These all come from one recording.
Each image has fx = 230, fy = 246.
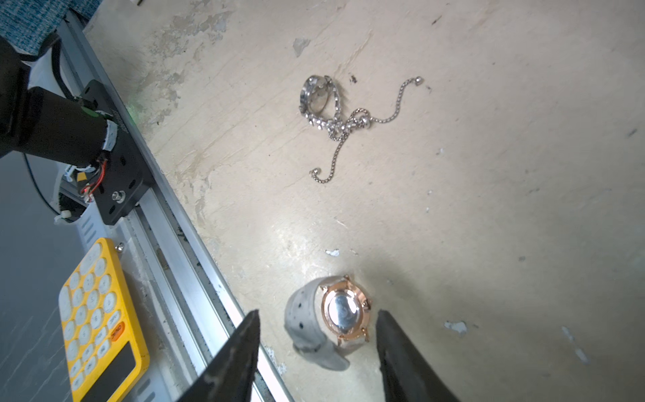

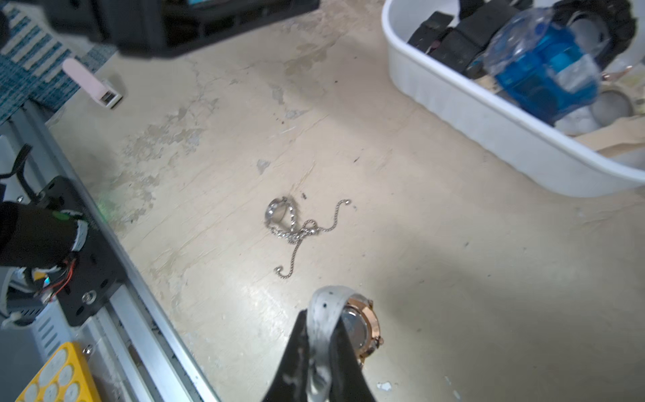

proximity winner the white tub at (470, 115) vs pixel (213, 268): the white tub at (470, 115)
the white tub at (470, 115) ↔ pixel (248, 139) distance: 23.4 centimetres
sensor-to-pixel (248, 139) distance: 28.0 centimetres
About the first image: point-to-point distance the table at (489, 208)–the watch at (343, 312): 10.5 centimetres
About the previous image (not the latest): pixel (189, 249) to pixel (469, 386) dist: 22.6 centimetres
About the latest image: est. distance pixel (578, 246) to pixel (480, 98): 13.8 centimetres
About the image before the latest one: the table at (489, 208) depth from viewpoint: 13.2 centimetres
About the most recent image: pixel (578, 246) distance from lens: 18.2 centimetres
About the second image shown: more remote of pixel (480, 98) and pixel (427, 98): pixel (427, 98)
